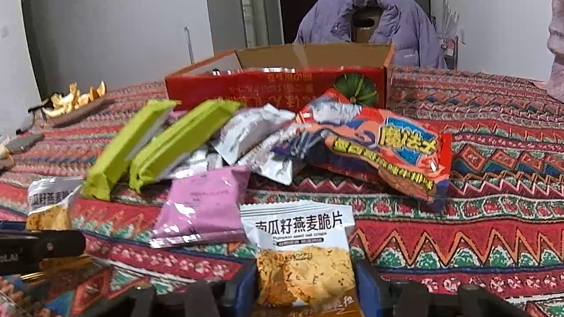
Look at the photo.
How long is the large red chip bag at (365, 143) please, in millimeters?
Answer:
Estimated 142 millimeters.
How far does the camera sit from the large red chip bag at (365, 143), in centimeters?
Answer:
26.3 centimeters.
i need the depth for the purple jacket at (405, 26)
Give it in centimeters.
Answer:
Roughly 108.2 centimeters from the viewpoint.
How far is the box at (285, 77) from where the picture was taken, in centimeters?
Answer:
The depth is 38.1 centimeters.
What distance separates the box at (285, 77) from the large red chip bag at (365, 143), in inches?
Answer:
6.8 inches
